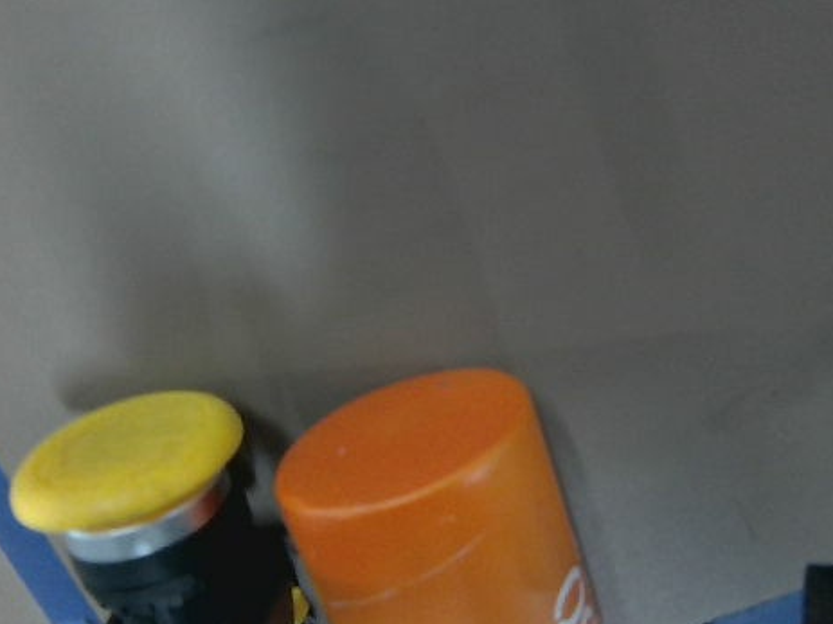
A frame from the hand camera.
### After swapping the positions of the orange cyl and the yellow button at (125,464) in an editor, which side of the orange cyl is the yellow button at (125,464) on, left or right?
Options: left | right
right

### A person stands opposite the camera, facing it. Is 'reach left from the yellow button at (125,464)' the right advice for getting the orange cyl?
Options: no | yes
yes

